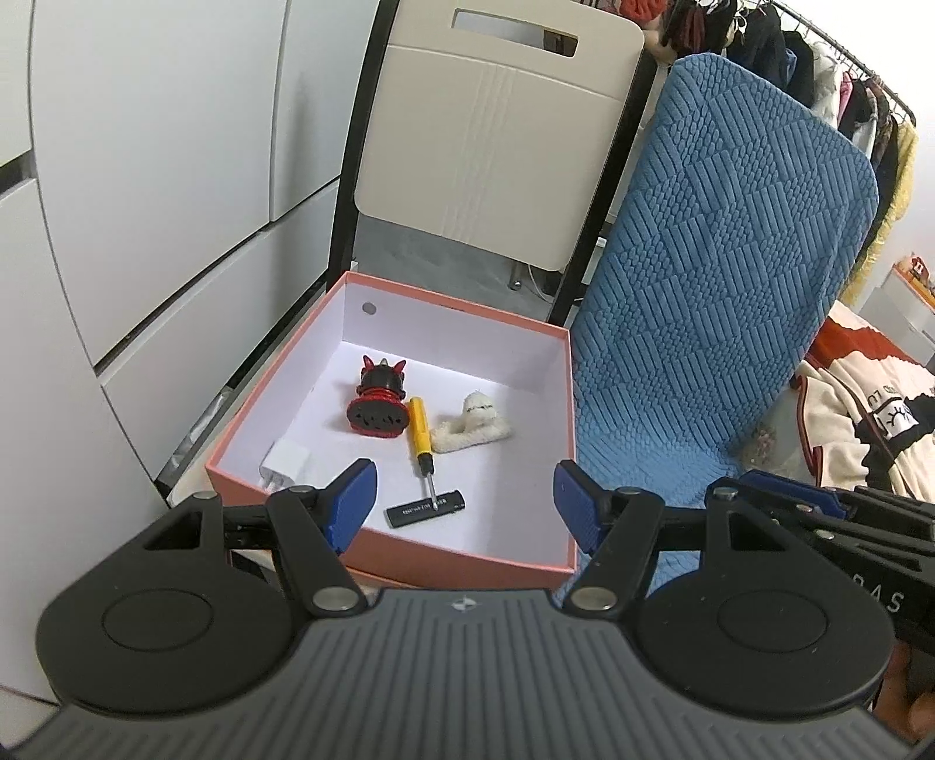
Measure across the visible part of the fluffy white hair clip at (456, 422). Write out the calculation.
Real span: about 8.0 cm
Edge pixels: (432, 429), (496, 413)
Apparent span = sqrt((496 - 432)^2 + (429 - 413)^2) = 66 px
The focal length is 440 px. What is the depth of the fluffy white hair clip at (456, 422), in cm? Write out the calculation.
Distance from the camera = focal length * real span / apparent span = 440 * 8.0 / 66 = 53.3 cm
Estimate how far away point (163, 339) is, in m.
0.437
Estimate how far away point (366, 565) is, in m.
0.344
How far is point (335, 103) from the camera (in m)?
0.613
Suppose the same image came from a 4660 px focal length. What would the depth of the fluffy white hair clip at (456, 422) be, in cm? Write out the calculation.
Distance from the camera = focal length * real span / apparent span = 4660 * 8.0 / 66 = 564.8 cm
